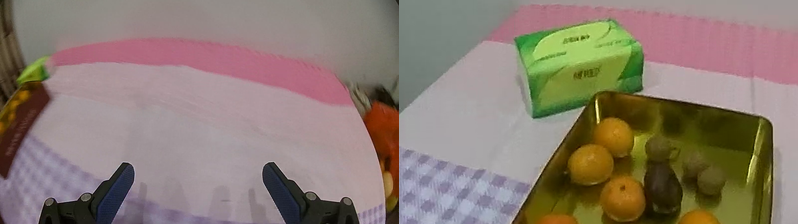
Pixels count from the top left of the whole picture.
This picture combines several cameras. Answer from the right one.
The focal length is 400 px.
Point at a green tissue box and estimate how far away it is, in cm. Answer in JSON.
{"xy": [579, 64], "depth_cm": 42.3}
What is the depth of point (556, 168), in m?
0.34
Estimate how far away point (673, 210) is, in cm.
32.1
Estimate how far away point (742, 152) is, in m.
0.37
